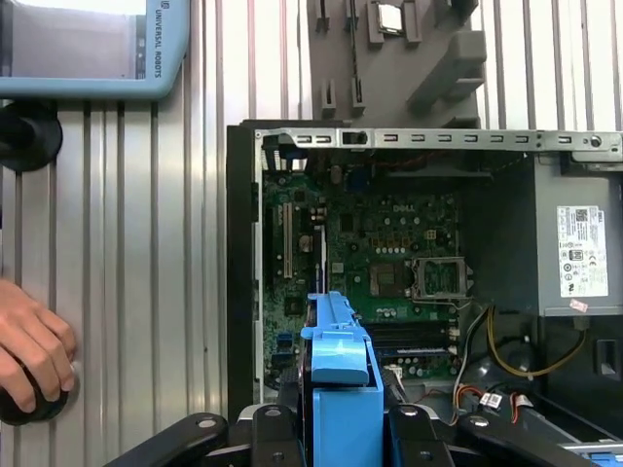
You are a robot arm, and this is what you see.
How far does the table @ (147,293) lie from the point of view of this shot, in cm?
46.1

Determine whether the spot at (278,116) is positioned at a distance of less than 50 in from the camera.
Yes.

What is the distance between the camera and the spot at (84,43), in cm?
43.8

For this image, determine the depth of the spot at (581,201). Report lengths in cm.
32.9

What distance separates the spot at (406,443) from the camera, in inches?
3.8

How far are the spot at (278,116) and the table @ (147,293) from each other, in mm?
268

